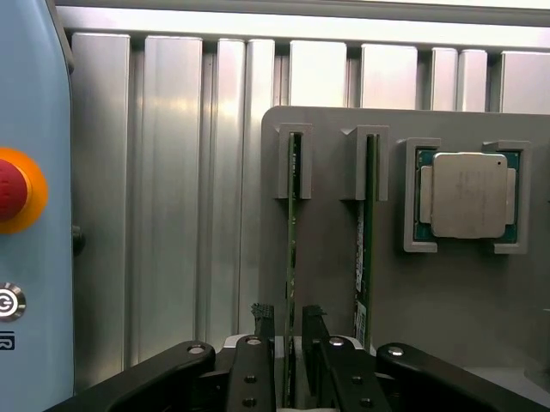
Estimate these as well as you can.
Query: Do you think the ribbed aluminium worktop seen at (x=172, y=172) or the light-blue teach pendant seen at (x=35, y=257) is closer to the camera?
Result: the light-blue teach pendant
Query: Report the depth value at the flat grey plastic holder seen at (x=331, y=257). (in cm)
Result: approximately 18 centimetres
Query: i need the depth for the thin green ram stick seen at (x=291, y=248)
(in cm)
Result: approximately 16 centimetres
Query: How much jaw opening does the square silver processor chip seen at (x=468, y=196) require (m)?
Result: approximately 0.04 metres
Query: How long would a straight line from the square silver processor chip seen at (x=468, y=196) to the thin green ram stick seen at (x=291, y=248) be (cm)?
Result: approximately 9 centimetres
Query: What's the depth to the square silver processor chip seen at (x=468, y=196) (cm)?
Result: approximately 17 centimetres
